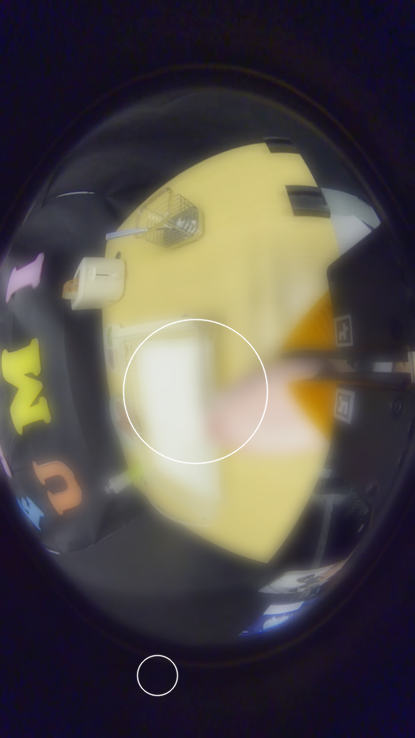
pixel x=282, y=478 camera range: 27 centimeters
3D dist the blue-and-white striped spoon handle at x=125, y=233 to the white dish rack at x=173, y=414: 39 centimeters
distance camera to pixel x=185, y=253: 32 centimeters
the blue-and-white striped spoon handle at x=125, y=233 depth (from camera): 23 centimeters
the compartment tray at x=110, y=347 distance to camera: 54 centimeters
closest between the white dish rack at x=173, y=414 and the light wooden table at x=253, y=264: The light wooden table
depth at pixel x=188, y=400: 35 centimeters
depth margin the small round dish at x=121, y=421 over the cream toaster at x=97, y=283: 23 centimeters
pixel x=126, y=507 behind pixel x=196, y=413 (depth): 36 centimeters
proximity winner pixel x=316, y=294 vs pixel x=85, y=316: Pixel x=316, y=294
